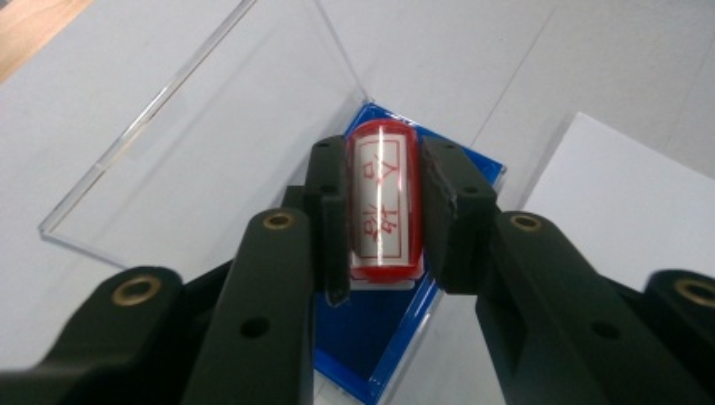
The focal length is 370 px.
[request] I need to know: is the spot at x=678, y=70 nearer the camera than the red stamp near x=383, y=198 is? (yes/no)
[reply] no
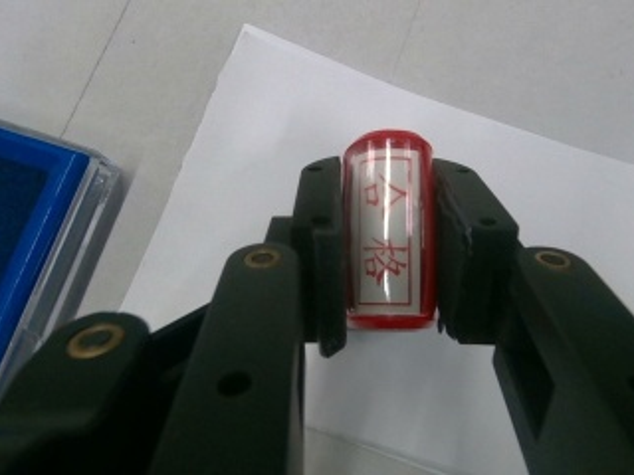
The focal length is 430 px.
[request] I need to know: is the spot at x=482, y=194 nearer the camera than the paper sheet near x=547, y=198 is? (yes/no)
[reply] yes
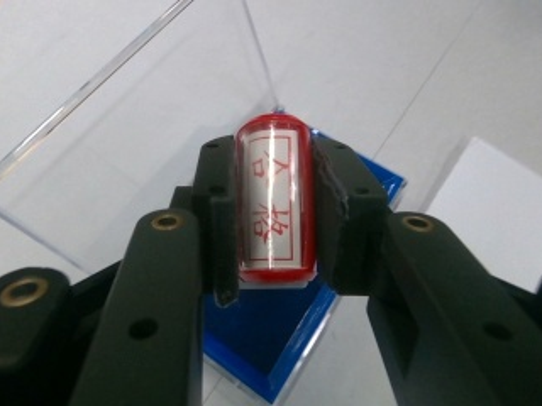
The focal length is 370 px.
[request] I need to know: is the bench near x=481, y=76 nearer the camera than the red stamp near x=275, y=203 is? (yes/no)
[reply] no
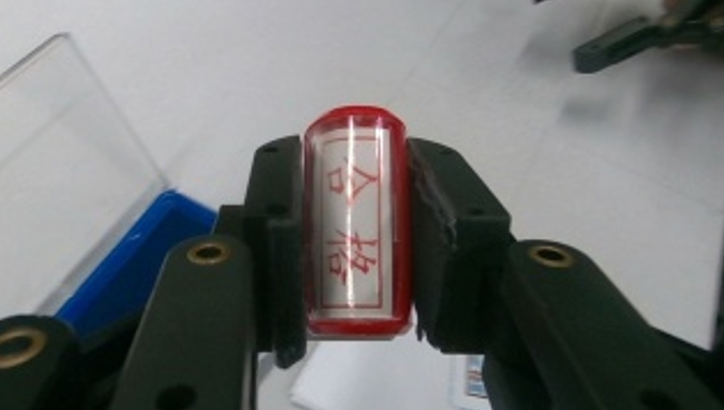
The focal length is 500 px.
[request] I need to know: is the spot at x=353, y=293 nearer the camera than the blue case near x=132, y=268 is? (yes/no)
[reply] yes
